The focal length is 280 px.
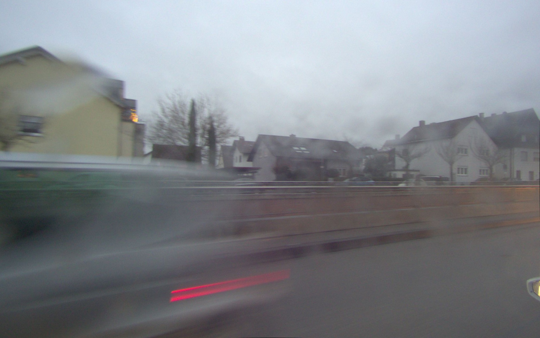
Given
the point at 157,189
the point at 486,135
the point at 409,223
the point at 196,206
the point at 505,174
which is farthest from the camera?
the point at 505,174

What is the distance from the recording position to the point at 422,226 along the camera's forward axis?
7.76 metres

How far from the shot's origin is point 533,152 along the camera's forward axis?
154 feet

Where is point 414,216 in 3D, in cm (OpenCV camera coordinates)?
(418, 129, 813)

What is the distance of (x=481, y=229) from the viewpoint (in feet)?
26.3

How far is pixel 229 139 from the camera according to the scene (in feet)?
92.8

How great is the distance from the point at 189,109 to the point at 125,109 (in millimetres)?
5423

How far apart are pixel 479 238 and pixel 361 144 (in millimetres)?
14131

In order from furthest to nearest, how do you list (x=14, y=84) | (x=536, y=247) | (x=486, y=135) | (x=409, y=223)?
(x=486, y=135) → (x=14, y=84) → (x=409, y=223) → (x=536, y=247)

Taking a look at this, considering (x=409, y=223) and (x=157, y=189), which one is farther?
(x=409, y=223)

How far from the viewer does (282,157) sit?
36.9 meters

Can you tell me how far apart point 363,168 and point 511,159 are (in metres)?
24.7

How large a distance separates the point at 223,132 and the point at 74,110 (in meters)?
12.2

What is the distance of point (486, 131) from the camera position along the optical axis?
41.1 meters

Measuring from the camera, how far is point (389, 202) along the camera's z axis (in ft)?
26.2

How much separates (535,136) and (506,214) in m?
52.3

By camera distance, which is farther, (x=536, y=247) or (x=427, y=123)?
(x=427, y=123)

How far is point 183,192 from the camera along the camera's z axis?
6.08 ft

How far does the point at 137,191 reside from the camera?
1.73 m

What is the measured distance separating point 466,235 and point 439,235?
2.01ft

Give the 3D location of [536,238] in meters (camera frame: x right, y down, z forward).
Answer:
(6.43, 1.57, 6.74)

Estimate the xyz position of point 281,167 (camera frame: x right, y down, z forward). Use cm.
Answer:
(118, -41, 3402)

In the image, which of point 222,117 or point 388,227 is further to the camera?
point 222,117
